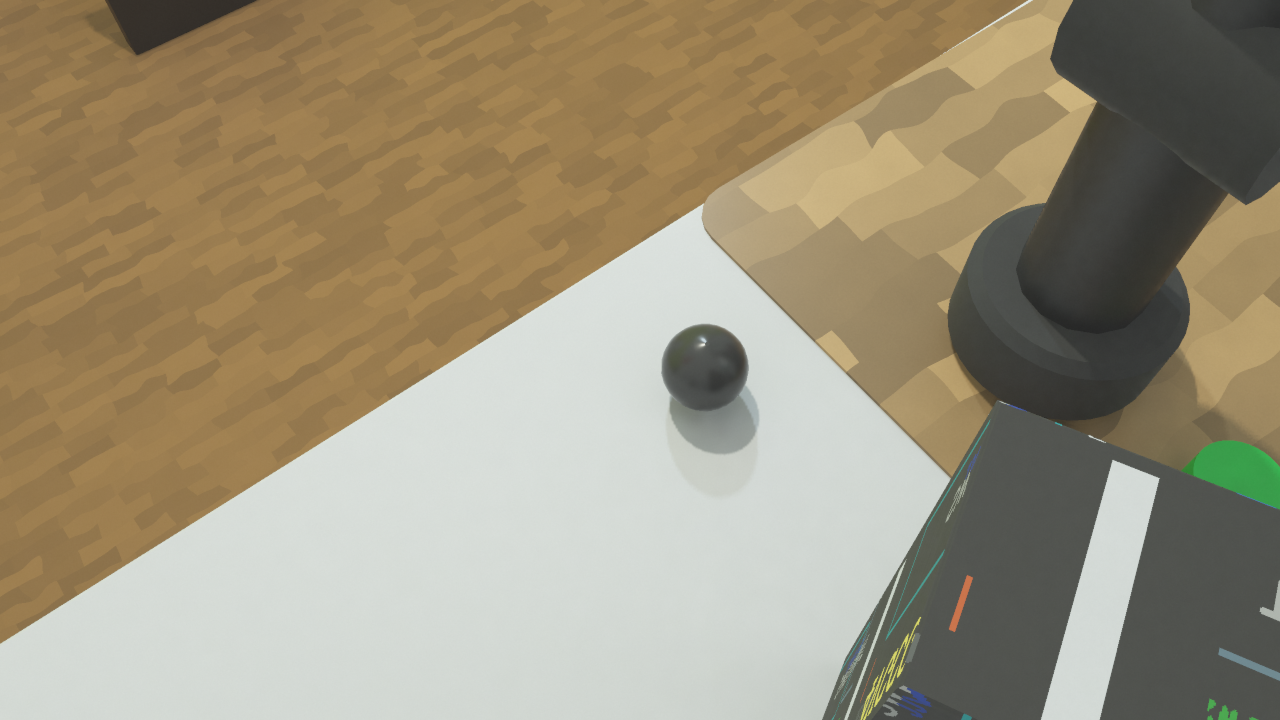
<question>Is the ball at (704, 367) small enough across to fit a 3 inches opening? Yes or no?</question>
<answer>Yes</answer>
